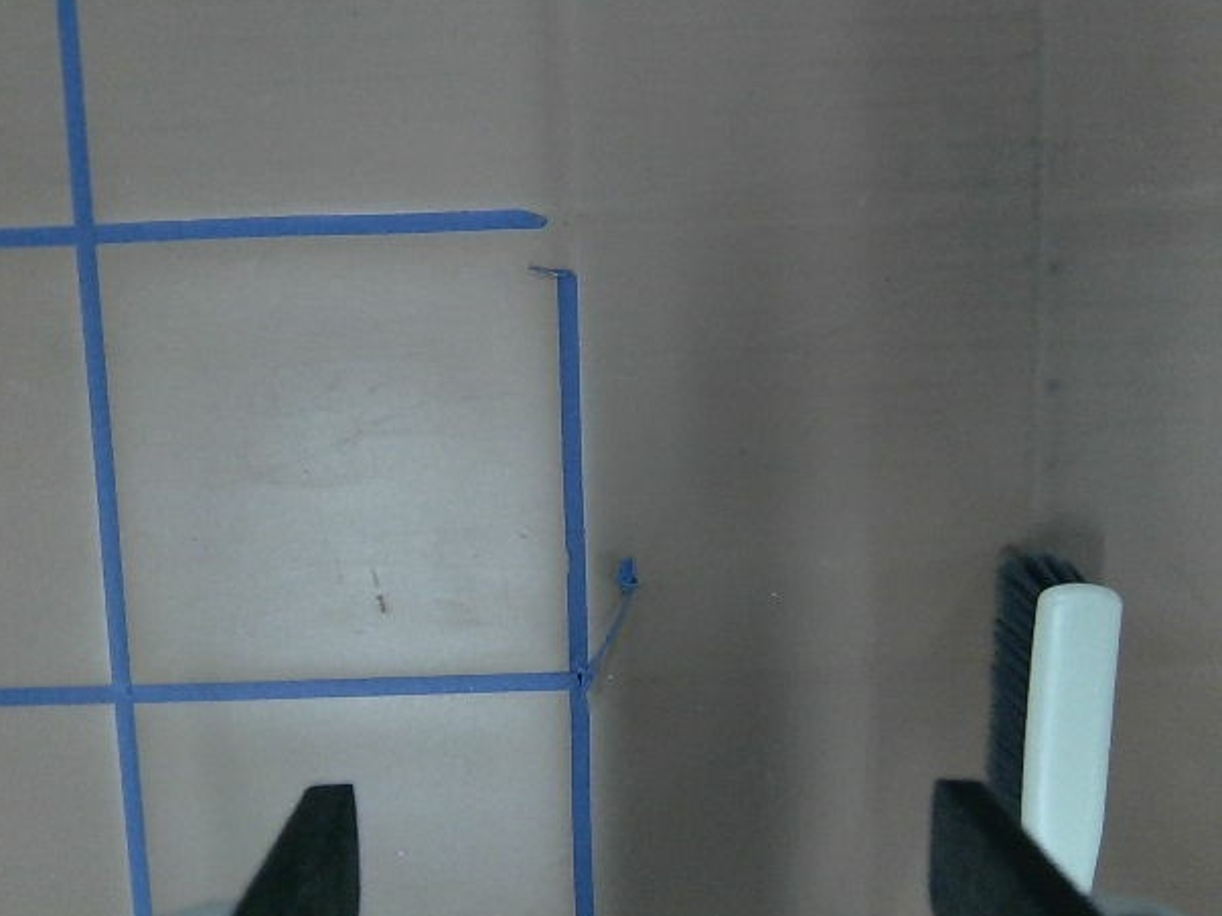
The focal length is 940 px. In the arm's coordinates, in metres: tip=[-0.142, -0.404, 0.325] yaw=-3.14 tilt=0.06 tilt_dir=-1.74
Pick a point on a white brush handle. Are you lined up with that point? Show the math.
White brush handle: at (1075, 631)
Spot straight below the gripper: (601, 543)
Offset right in the picture ≈ 0.215 m
Offset up in the picture ≈ -0.037 m
Picture right, in the arm's axes = (cos(yaw), sin(yaw)) = (cos(-3.14), sin(-3.14)) = (-1.000, -0.002)
Picture up, in the arm's axes = (-sin(yaw), cos(yaw)) = (0.002, -1.000)
Move = offset right × picture right + offset up × picture up = 0.215 × (-1.000, -0.002) + (-0.037) × (0.002, -1.000) = (-0.215, 0.037) m
Goal = tip + move = (-0.142, -0.404) + (-0.215, 0.037) = (-0.357, -0.367) m
Length of the move = √((-0.215)² + 0.037²) = 0.218 m
Lined up (within 0.02 m)? 0.218 ≥ 0.02, so no
